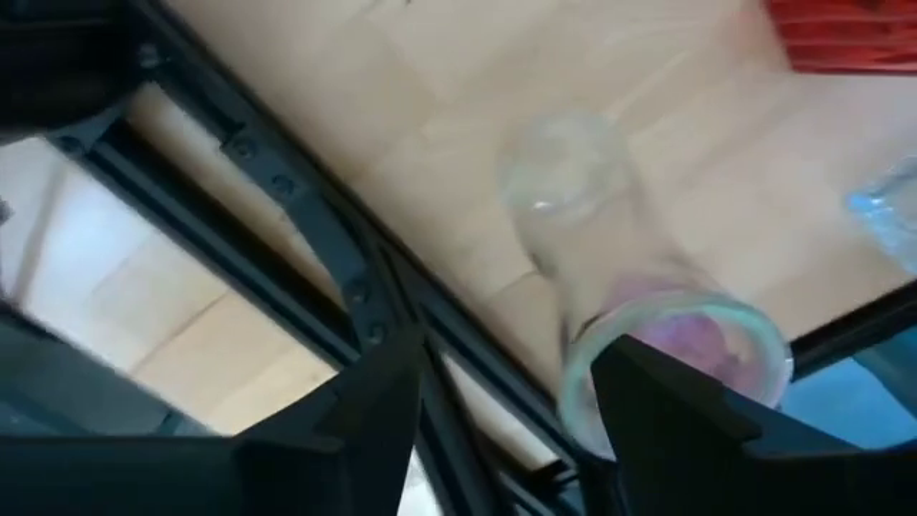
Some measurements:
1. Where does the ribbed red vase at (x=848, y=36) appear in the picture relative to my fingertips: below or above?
The ribbed red vase at (x=848, y=36) appears above the fingertips in the picture.
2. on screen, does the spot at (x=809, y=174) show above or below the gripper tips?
The spot at (x=809, y=174) appears above the gripper tips in the picture.
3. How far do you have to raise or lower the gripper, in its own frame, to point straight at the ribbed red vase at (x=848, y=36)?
The up/down offset of the ribbed red vase at (x=848, y=36) from the tool axis, in the gripper frame, is 7 cm up.
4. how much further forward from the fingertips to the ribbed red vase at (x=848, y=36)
Projected onto the approach axis, the distance from the fingertips to the ribbed red vase at (x=848, y=36) comes to 8 cm.
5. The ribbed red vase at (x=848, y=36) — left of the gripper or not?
No.
